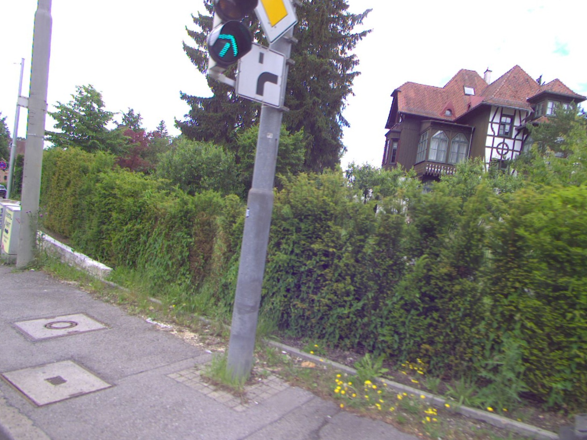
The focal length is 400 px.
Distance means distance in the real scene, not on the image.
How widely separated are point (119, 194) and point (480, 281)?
6.70 meters

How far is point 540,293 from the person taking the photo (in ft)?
11.1

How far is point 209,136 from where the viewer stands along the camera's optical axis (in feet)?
94.1

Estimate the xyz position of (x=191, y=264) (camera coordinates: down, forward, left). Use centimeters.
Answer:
(67, 633, 157)

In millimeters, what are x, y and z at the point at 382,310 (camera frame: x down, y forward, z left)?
(947, 4282, -978)

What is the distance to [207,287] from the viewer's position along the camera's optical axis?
6.00 m

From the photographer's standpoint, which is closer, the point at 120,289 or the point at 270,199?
the point at 270,199

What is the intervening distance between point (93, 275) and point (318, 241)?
471 cm

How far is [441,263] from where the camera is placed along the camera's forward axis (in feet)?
13.5

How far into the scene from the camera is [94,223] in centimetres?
864

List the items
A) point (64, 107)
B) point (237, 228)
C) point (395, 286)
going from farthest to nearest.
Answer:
point (64, 107) > point (237, 228) > point (395, 286)

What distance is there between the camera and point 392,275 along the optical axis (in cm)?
434

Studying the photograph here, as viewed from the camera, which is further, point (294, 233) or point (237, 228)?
point (237, 228)

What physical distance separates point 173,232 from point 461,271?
184 inches

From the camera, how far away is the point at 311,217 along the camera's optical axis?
4986 mm

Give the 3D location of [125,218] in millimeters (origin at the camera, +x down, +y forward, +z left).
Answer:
(-15, 7837, 3157)

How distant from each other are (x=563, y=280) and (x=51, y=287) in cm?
712

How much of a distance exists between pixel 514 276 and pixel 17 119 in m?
27.6

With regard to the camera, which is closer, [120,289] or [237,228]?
[237,228]

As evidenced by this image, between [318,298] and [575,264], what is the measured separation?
2.54 metres

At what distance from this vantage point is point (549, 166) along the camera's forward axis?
764cm

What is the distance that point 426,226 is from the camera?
13.2ft

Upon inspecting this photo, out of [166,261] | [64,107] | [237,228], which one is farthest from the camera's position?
[64,107]
